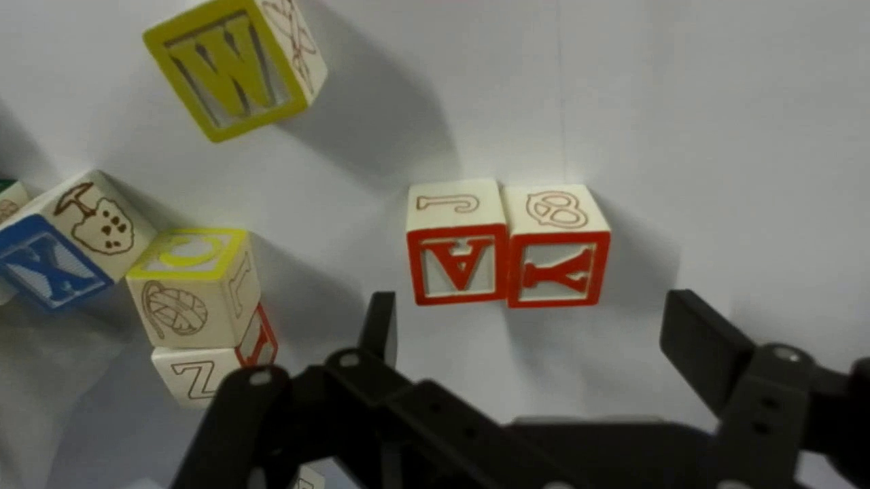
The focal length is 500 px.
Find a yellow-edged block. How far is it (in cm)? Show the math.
Pixel: (192, 277)
Edges: (130, 289), (260, 287)
Apparent size = √((260 − 130)² + (289 − 287)²) = 130 px
Physical size ≈ 4.3 cm
Distance = focal length × physical size ÷ apparent size = 500 × 4.3 ÷ 130 = 16.5 cm
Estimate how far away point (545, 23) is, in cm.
14.4
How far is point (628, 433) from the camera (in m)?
0.093
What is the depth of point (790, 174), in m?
0.172
